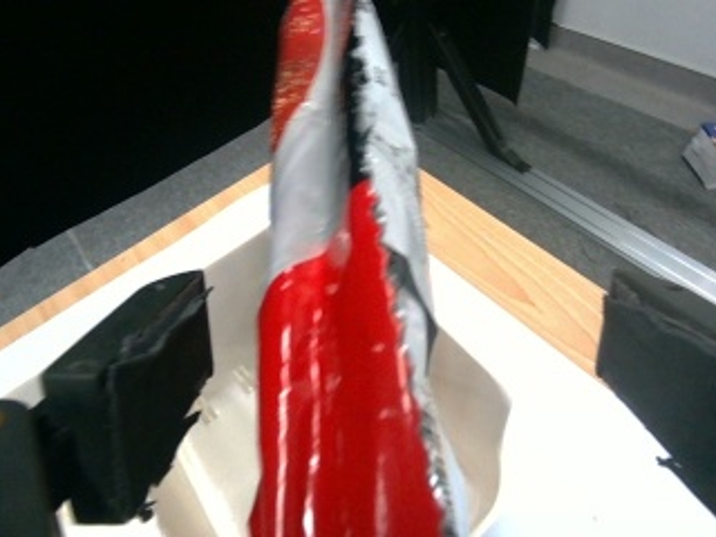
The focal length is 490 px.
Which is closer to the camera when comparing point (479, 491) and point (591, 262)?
point (479, 491)

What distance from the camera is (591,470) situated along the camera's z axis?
0.22 metres

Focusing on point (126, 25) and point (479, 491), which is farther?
point (126, 25)

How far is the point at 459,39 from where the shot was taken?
4.031ft

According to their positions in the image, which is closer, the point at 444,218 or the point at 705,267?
the point at 444,218

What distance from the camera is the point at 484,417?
0.18m

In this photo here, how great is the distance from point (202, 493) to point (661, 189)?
1.24 metres

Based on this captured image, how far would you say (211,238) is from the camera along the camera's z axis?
356mm

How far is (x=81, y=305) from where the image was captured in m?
0.33

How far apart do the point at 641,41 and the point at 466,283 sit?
56.10 inches

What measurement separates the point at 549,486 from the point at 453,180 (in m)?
1.09

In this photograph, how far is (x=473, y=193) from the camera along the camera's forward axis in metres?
1.21

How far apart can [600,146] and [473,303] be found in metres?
1.18

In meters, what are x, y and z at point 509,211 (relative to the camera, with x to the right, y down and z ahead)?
(0.362, -0.137, 1.159)

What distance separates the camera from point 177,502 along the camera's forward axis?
0.23 meters

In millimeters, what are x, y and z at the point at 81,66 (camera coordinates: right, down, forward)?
(-584, -429, 1029)

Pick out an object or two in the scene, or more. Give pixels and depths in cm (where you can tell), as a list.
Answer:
- tray [515, 446]: 23.0 cm
- packet [356, 336]

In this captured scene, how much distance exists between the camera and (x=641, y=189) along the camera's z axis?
45.17 inches
